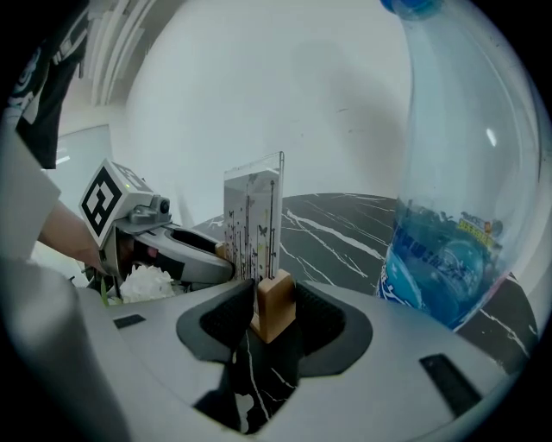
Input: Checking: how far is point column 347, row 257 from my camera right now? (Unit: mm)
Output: That's 162 millimeters.
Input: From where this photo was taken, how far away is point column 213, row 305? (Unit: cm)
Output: Somewhere near 6.2 centimeters.
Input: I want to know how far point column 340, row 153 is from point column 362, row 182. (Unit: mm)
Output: My estimate is 128 millimeters.
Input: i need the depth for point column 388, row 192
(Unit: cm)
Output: 36.6 centimeters.
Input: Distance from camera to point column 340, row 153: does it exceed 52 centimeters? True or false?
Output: False
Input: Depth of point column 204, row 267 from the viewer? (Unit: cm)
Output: Its depth is about 10.6 centimeters.
